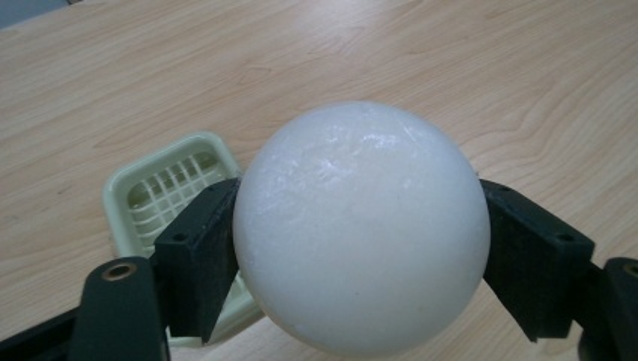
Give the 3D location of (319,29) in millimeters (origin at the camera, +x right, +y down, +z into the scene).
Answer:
(2, -141, 304)

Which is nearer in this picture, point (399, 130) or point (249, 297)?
point (399, 130)

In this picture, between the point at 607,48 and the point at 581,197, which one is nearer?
the point at 581,197

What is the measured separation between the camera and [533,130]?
25.3 cm

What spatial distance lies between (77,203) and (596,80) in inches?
16.68

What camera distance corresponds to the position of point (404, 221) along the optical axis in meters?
0.069

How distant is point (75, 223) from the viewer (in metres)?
0.228

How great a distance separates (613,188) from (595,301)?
0.758 feet

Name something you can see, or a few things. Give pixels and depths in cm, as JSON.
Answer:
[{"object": "pale green basket", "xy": [161, 187], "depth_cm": 22.1}, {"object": "white ball", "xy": [361, 226], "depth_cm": 6.8}]

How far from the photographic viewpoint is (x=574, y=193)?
230 mm

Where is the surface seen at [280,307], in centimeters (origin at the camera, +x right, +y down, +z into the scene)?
(-0.8, 2.8, 7.0)

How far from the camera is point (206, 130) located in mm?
259

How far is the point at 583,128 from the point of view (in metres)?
0.253

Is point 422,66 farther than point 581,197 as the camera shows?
Yes

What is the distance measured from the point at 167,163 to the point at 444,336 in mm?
208

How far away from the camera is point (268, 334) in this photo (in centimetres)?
19.6

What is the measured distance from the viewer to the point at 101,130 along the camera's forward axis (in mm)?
261

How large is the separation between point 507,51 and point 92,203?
0.362m
